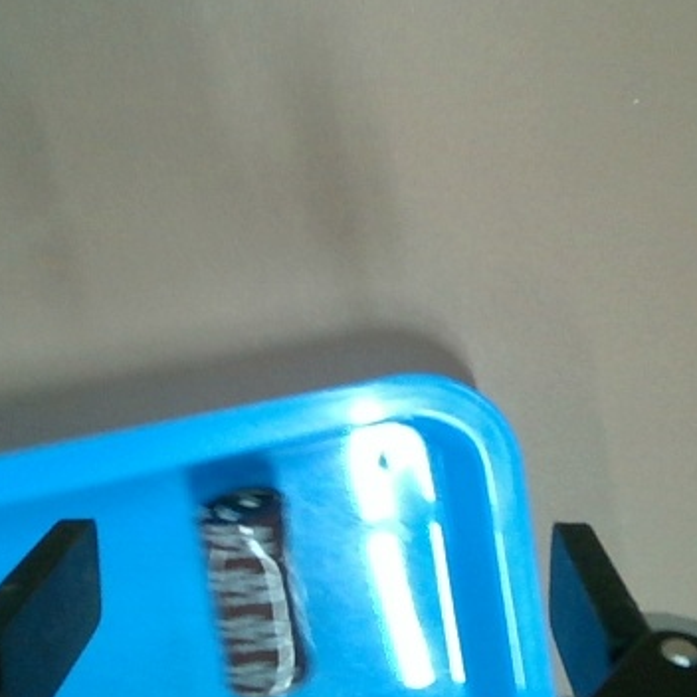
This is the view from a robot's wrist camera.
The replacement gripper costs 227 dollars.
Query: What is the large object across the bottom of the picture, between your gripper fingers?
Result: It is a shiny blue tray with a rounded corner.
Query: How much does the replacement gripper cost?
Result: 227 dollars
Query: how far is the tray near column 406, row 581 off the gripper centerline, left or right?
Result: right by 2.2 centimeters
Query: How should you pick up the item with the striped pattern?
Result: Grip its sides gently
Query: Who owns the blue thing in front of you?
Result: I can't tell who owns it from the photo.
